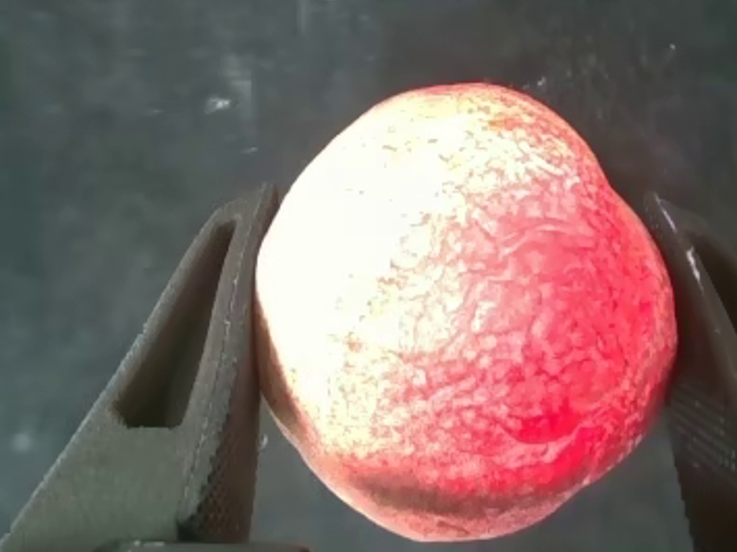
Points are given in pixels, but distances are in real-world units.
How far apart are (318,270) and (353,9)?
7.0 cm

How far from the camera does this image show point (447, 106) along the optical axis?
10.3 centimetres

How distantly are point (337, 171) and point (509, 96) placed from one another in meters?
0.032

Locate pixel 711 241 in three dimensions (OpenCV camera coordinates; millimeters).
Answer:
(59, -6, 112)

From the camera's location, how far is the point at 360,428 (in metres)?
0.093

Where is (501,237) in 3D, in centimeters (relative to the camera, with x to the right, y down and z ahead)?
(1.8, -0.5, 9.0)

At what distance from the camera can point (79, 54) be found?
0.508ft

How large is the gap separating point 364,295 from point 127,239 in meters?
0.100

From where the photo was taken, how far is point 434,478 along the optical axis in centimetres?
9.2

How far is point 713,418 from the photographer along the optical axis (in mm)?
94

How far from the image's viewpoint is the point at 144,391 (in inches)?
3.77

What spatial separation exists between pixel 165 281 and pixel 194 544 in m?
0.111

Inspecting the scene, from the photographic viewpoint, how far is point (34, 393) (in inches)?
7.70

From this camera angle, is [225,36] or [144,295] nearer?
[225,36]

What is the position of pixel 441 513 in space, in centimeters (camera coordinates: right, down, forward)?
(1.0, 3.3, 9.5)

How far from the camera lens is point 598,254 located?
9.2cm

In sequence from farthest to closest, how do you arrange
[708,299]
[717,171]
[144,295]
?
1. [144,295]
2. [717,171]
3. [708,299]

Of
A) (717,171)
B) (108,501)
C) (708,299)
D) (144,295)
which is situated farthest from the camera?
(144,295)

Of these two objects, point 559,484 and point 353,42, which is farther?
point 353,42

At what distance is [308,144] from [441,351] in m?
0.079

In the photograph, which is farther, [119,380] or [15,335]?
[15,335]

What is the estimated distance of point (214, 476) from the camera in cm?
8.3
